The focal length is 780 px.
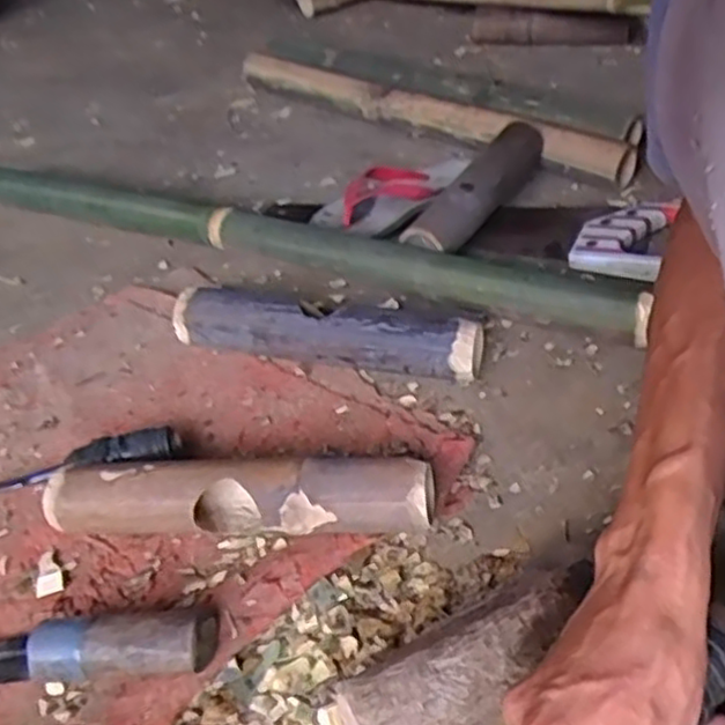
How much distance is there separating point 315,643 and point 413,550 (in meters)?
0.10

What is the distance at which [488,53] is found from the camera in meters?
1.14

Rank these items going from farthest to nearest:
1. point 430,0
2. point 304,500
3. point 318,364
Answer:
point 430,0, point 318,364, point 304,500

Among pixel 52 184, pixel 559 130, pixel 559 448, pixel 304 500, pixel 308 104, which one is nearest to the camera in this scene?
pixel 304 500

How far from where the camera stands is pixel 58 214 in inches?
38.57

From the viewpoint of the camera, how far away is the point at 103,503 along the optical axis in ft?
1.84

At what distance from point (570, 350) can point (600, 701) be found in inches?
17.00

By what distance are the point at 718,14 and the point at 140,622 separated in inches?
17.77

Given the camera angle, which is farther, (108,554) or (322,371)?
(322,371)

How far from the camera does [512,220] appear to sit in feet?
2.72

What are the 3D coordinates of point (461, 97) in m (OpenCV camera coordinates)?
(0.121, -0.320, 0.953)

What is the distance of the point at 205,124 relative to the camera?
1.15 m

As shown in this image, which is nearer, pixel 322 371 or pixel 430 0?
pixel 322 371

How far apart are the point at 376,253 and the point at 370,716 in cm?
45.5

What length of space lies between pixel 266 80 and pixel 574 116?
47.5 cm

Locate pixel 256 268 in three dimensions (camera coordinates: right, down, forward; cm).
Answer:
(-11.0, -9.7, 83.0)

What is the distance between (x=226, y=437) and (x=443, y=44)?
30.91 inches

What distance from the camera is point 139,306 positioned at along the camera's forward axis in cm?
81.4

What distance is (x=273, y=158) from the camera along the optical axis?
1.02 metres

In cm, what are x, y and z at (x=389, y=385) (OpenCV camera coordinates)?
(2.4, 2.0, 67.8)

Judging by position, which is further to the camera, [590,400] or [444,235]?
[444,235]

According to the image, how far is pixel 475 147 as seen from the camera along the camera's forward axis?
3.136 ft

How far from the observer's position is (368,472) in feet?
1.75
